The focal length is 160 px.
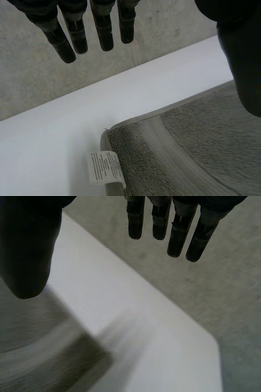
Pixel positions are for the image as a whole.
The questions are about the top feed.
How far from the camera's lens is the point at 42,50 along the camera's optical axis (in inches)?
19.47

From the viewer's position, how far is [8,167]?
0.282 meters

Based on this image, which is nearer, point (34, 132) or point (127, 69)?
point (34, 132)

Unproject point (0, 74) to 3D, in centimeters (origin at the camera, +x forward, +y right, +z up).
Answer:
(47.2, -38.7, 7.4)

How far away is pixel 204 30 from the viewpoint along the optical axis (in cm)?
71.5

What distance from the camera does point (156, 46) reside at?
2.124ft

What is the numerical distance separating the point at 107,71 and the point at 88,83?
3.36 inches

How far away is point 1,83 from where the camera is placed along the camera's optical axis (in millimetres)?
481

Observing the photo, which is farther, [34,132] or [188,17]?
[188,17]

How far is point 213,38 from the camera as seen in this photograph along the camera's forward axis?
70.8cm

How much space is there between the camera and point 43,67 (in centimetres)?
51.1

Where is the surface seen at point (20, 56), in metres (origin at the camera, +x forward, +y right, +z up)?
(0.476, -0.333, 0.130)

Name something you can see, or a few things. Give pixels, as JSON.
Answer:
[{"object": "white care label", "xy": [105, 167]}]

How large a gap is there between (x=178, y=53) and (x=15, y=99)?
60.6 centimetres

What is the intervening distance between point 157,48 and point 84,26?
0.294 m

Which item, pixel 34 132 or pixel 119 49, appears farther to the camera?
pixel 119 49

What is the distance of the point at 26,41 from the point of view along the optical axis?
1.544 feet

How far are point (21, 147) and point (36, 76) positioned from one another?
267 millimetres
